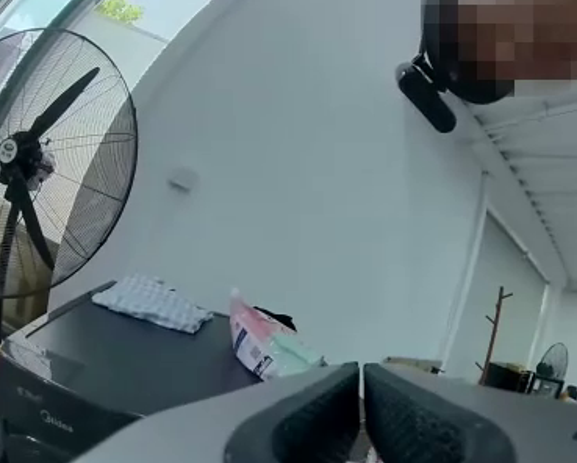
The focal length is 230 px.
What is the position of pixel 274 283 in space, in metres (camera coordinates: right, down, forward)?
(-0.075, 0.260, 1.188)

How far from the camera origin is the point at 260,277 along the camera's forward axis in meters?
1.17

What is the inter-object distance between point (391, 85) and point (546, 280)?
4758 millimetres

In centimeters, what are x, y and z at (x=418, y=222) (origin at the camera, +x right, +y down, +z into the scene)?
(89.3, -6.8, 146.9)

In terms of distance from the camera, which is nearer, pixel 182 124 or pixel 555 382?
pixel 182 124

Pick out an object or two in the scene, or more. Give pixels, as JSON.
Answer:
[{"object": "pedestal fan", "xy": [17, 154]}]

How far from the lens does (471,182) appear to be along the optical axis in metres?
1.67

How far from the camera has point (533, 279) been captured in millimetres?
2473

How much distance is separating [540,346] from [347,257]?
17.977 ft

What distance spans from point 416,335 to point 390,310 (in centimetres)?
39.2

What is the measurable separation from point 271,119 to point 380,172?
715 millimetres

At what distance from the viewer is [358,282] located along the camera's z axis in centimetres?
133.2

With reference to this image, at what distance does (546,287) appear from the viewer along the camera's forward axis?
2.81m

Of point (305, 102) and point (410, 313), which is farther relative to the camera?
point (410, 313)

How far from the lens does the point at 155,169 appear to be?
40.44 inches

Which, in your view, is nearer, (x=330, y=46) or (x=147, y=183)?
(x=147, y=183)

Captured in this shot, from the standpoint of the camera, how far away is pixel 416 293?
1.48 m

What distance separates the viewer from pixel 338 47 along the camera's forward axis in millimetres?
1266
